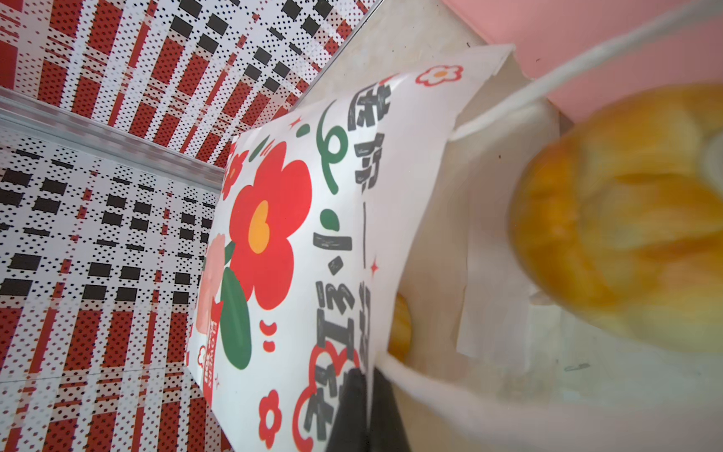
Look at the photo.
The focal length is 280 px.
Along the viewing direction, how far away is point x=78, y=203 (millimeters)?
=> It's roughly 416 millimeters from the lens.
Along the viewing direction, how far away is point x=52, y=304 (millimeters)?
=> It's roughly 349 millimeters from the lens.
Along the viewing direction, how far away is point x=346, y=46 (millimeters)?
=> It's roughly 409 millimeters from the lens.
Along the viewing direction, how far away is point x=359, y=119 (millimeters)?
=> It's roughly 131 millimeters from the lens.
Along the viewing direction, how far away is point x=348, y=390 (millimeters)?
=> It's roughly 82 millimeters from the lens.
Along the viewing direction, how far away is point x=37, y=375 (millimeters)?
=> It's roughly 316 millimeters from the lens.
